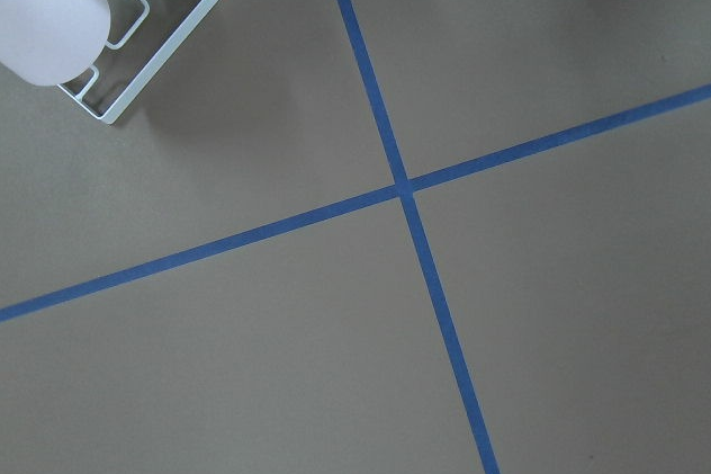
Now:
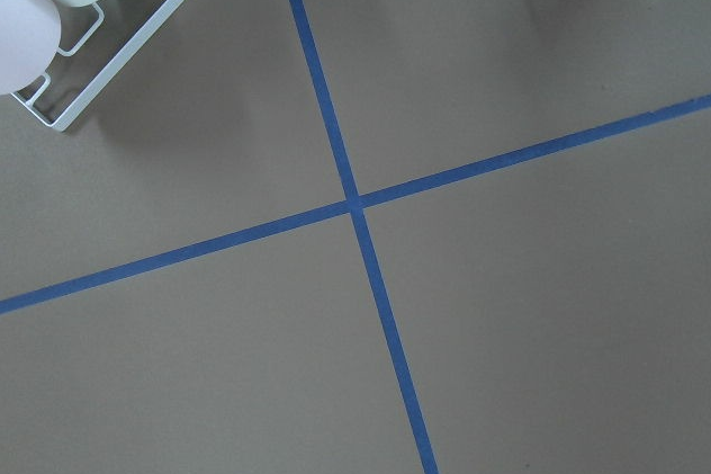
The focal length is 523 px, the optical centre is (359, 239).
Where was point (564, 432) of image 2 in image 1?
[630, 422]
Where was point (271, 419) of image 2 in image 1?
[323, 408]
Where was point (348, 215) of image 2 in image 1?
[397, 199]
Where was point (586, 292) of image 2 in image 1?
[651, 274]
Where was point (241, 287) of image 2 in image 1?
[290, 275]
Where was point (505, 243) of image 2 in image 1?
[562, 225]
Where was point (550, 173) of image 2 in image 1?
[609, 151]
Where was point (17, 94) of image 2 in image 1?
[65, 86]
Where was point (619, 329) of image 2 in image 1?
[687, 312]
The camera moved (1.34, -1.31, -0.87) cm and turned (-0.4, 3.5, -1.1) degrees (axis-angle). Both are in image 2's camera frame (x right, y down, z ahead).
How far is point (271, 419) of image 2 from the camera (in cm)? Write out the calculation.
In image 1: (323, 408)
Lens distortion: small
Without the rotation = (323, 408) rotated by (0.4, -3.5, 1.1) degrees = (288, 404)
Shift in x = 288 - 271 = 17 px
Pixels from centre = 288 - 359 = -71 px
Depth = (focal length × move right - pixels from centre × move ahead) / shift = (523 × 1.34 - (-71) × (-0.87)) / 17 = (700.82 - 61.77) / 17 = 639.05 / 17 = 37.6 cm
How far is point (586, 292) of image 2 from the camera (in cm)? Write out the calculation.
In image 1: (651, 274)
Lens distortion: small
Without the rotation = (651, 274) rotated by (0.4, -3.5, 1.1) degrees = (610, 274)
Shift in x = 610 - 586 = 24 px
Pixels from centre = 610 - 359 = 251 px
Depth = (focal length × move right - pixels from centre × move ahead) / shift = (523 × 1.34 - 251 × (-0.87)) / 24 = (700.82 - (-218.37)) / 24 = 919.19 / 24 = 38.3 cm
